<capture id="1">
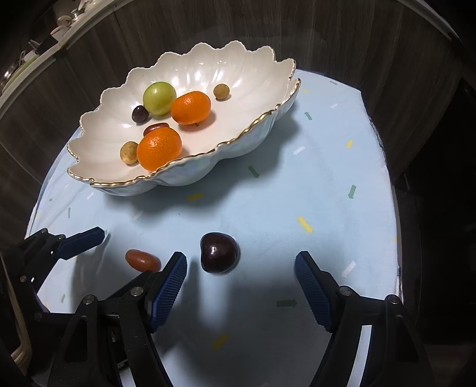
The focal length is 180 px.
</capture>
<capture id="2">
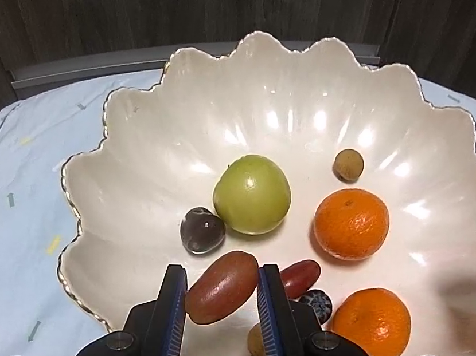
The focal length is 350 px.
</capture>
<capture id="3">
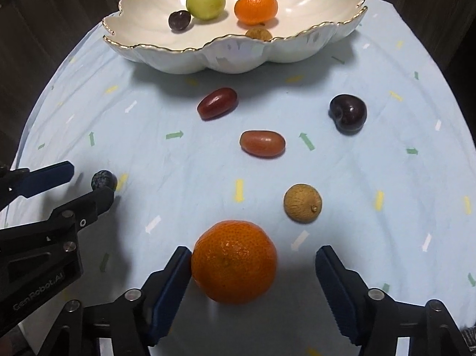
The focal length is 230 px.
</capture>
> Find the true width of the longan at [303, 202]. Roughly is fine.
23mm
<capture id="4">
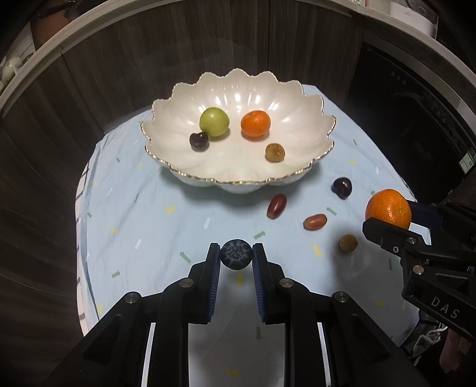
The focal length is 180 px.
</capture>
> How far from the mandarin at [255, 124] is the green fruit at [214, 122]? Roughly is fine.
61mm
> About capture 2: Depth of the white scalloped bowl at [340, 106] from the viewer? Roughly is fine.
270mm
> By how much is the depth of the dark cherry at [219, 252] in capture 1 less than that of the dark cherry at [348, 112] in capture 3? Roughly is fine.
28mm
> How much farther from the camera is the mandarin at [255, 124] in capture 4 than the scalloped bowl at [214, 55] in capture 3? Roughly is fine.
127mm
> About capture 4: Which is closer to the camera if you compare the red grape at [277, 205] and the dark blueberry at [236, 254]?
the dark blueberry
